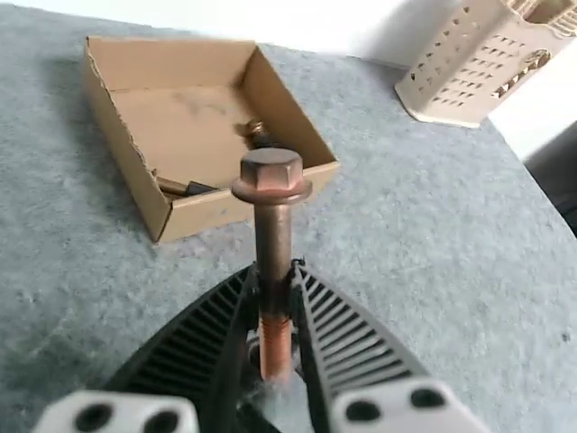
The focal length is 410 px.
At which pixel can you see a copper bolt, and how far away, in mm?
(272, 217), 115 mm

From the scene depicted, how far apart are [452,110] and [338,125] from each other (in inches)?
8.08

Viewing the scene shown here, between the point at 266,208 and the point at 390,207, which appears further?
the point at 390,207

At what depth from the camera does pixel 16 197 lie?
261 mm

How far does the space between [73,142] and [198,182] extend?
0.311 ft

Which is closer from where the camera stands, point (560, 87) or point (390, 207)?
point (390, 207)

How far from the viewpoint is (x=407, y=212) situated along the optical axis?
0.433 m

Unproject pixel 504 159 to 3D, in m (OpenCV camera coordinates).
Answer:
(0.323, -0.086, 0.614)

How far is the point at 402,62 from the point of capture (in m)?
0.630

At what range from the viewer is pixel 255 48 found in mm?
400

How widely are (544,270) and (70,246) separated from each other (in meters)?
0.499

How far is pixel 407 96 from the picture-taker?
0.572 m

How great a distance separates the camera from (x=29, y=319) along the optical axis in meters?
0.226

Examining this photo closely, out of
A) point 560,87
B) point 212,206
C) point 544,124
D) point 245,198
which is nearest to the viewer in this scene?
point 245,198

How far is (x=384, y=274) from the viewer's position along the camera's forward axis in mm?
365

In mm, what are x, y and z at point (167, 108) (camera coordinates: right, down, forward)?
(-108, -96, 361)

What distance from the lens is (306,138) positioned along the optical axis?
0.371 meters

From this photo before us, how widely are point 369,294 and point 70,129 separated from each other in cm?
26.9

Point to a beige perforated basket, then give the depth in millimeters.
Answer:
(478, 54), 497 millimeters
